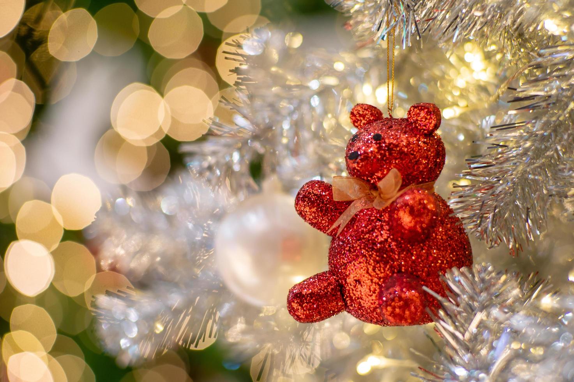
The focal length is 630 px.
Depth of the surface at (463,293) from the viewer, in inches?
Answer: 8.0 inches.
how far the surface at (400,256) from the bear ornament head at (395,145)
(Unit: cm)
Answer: 4.1 centimetres.
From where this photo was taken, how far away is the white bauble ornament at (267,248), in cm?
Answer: 29.8 centimetres.
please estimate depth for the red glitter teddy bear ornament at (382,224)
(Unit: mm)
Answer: 233 millimetres.
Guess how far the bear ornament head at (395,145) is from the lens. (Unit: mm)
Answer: 232 millimetres.
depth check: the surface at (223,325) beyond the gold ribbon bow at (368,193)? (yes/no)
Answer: Yes.
